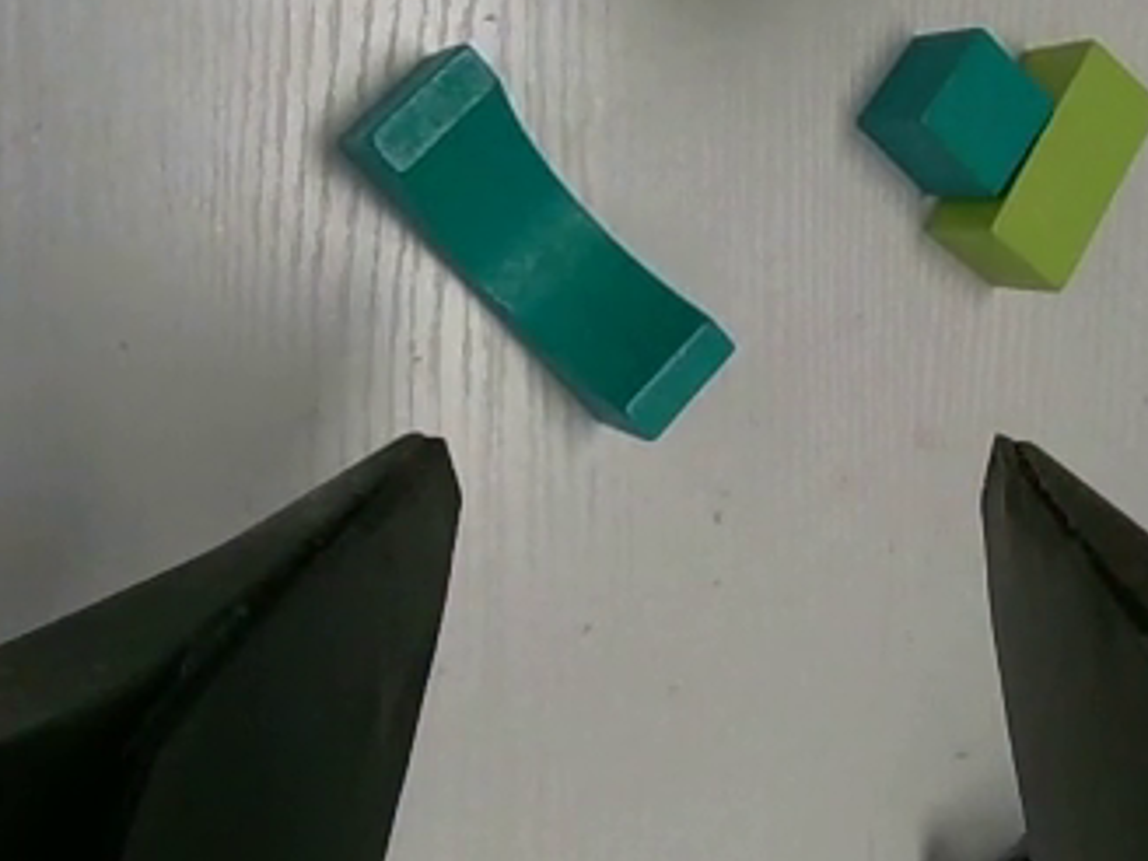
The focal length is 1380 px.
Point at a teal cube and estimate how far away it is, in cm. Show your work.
Location: (957, 110)
Edge pixels: (899, 56), (1018, 174)
Size in the image = √((1018 − 899)² + (174 − 56)²) = 168 px
Real size ≈ 3.6 cm
Distance from the camera = focal length × real size ÷ size in the image = 1380 × 3.6 ÷ 168 = 29.6 cm
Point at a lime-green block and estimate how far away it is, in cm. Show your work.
Location: (1027, 239)
Edge pixels: (984, 275), (1112, 58)
Size in the image = √((1112 − 984)² + (275 − 58)²) = 252 px
Real size ≈ 5.4 cm
Distance from the camera = focal length × real size ÷ size in the image = 1380 × 5.4 ÷ 252 = 29.6 cm
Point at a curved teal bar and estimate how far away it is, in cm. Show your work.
Location: (442, 145)
Edge pixels: (397, 88), (688, 405)
Size in the image = √((688 − 397)² + (405 − 88)²) = 430 px
Real size ≈ 7.7 cm
Distance from the camera = focal length × real size ÷ size in the image = 1380 × 7.7 ÷ 430 = 24.7 cm
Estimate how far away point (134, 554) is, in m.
0.233
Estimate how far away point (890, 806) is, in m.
0.315
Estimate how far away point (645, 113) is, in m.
0.272
